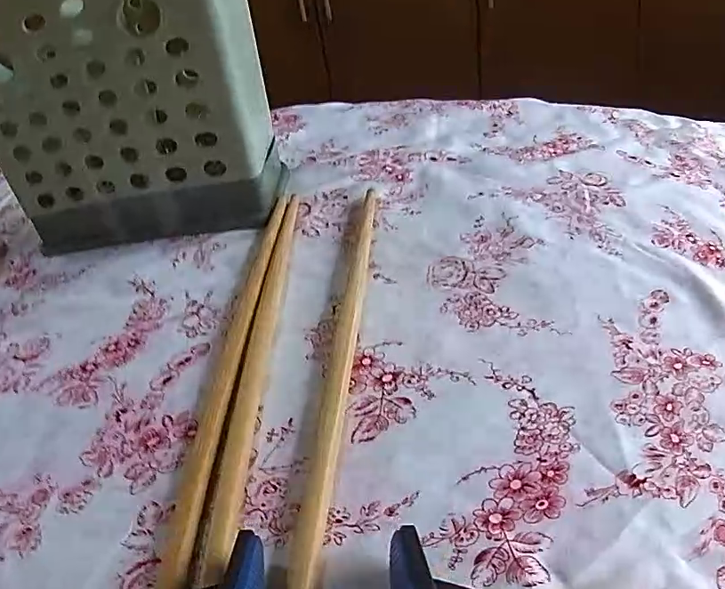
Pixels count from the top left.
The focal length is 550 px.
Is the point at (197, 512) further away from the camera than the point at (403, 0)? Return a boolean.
false
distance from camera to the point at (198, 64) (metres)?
~0.195 metres
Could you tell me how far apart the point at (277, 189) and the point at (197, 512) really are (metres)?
~0.166 metres
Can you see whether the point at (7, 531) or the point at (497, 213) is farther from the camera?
the point at (497, 213)
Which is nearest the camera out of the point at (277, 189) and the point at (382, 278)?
the point at (382, 278)
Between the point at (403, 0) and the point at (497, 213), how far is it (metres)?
~1.189 metres
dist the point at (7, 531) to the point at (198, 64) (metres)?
~0.181 metres
